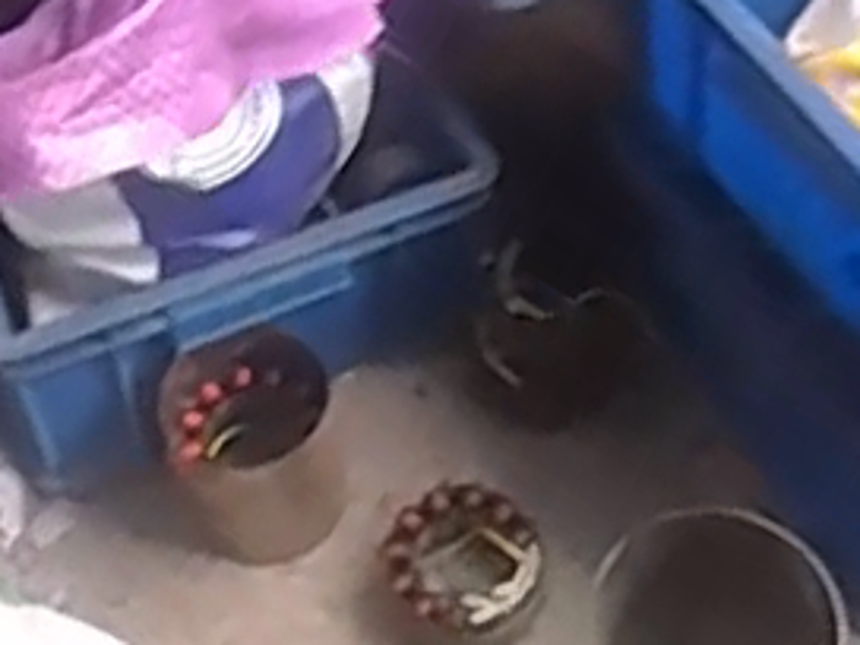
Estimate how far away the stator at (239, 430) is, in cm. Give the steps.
Opposite edges: (253, 327), (253, 564)
Actual size ≈ 13.2 cm
Apparent size = 564 − 327 = 237 px
Focal length ≈ 1770 px
Distance = focal length × actual size ÷ apparent size = 1770 × 13.2 ÷ 237 = 98.6 cm
